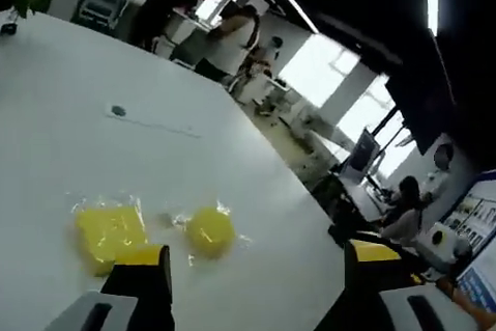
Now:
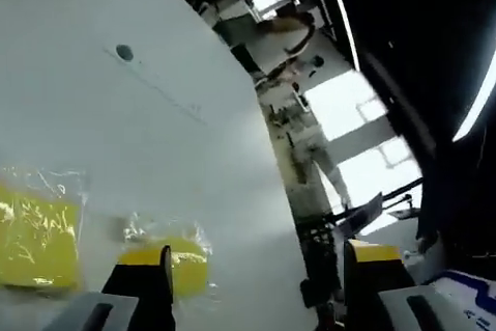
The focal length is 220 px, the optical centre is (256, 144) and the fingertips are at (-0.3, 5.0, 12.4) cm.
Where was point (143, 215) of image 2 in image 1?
[179, 207]
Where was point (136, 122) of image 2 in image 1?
[150, 153]
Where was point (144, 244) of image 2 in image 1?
[185, 225]
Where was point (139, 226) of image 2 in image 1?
[179, 215]
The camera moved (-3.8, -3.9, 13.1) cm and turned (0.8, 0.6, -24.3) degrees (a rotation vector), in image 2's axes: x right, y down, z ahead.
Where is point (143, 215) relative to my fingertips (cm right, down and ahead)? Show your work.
Same point in image 1: (179, 207)
Lens distortion: too large to triangulate
Depth by eye: about 23.8 cm
Right of the camera: about -14.2 cm
Down from the camera: about 8.9 cm
Offset = (right, down, depth) - fingertips = (-14.2, 8.9, 23.8) - (-0.3, 5.0, 12.4) = (-13.9, 3.9, 11.4) cm
Between the fingers? no
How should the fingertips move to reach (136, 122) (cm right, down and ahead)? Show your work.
Same point in image 1: (150, 153)
Lens distortion: too large to triangulate
Depth by eye: about 29.1 cm
Right of the camera: about -18.0 cm
Down from the camera: about -3.2 cm
Offset = (right, down, depth) - fingertips = (-18.0, -3.2, 29.1) - (-0.3, 5.0, 12.4) = (-17.7, -8.2, 16.7) cm
Between the fingers? no
